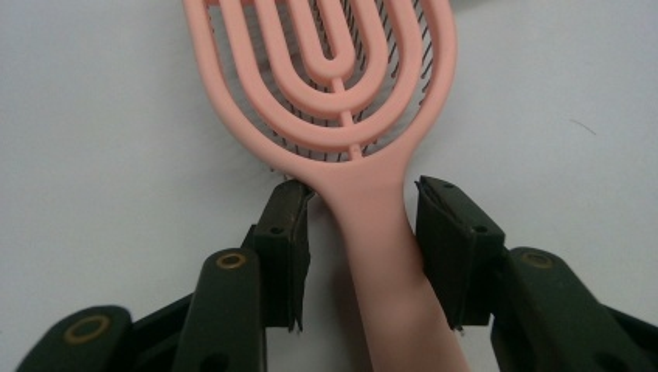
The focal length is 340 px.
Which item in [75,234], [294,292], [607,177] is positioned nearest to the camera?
[294,292]

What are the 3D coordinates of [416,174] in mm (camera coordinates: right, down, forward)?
(33, -4, 124)

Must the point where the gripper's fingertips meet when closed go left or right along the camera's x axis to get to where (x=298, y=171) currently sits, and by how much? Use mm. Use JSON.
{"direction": "left", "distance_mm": 18}

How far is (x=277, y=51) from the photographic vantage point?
0.08 meters

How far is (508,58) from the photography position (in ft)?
0.46

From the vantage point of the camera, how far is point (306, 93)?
81 millimetres

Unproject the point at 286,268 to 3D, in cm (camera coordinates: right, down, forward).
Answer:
(-0.9, 1.7, 6.9)

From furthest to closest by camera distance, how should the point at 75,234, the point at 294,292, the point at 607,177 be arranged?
the point at 607,177 > the point at 75,234 > the point at 294,292

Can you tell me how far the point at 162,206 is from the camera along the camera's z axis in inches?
4.48

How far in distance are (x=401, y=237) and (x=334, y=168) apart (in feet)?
0.08

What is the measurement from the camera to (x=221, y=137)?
4.76 inches

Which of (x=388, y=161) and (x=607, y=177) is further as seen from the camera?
(x=607, y=177)

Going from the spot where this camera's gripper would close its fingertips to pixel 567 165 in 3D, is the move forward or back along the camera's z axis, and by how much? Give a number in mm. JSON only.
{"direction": "forward", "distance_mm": 20}

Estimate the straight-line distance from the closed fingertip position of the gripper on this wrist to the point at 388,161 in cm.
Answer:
3.1

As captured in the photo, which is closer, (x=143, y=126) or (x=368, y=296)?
(x=368, y=296)

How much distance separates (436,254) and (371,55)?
51 millimetres

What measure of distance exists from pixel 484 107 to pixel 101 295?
0.15m

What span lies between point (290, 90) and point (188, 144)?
0.185 ft

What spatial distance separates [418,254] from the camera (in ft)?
0.28

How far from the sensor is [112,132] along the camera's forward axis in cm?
11.7

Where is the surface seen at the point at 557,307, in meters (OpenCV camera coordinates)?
(0.038, 0.020, 0.054)

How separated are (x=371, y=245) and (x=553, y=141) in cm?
10.0

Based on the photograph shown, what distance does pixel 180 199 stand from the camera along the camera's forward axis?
11.5 cm

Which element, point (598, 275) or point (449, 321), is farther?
point (598, 275)

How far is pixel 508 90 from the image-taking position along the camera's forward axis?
0.448 feet

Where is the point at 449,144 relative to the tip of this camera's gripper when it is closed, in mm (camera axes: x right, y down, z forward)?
(36, -22, 16)

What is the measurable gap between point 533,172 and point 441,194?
7.0 cm
